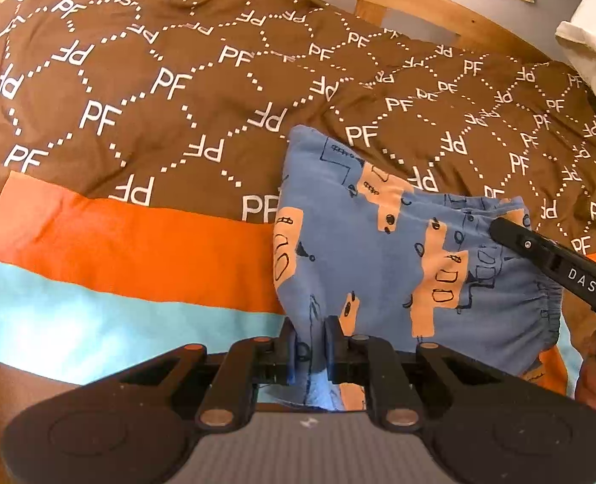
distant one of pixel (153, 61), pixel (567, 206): pixel (567, 206)
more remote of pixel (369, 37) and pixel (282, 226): pixel (369, 37)
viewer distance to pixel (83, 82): 18.9cm
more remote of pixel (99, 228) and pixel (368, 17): pixel (368, 17)
